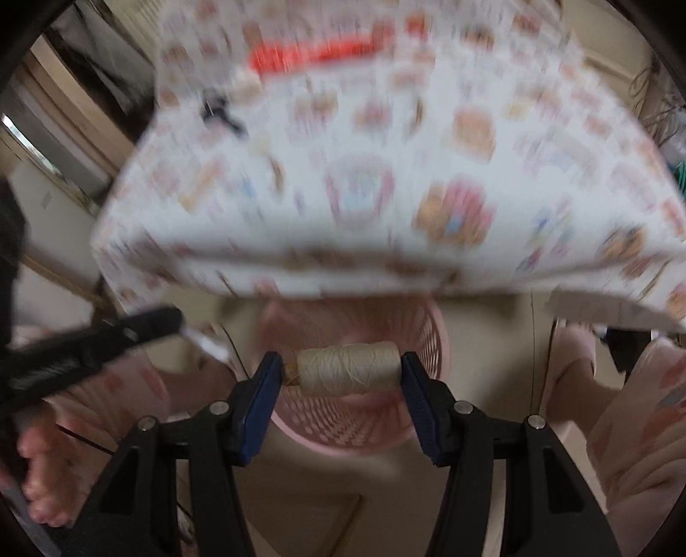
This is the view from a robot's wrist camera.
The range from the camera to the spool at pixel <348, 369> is 11cm.
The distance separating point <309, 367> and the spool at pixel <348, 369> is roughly 2cm.
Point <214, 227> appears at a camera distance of 13cm.
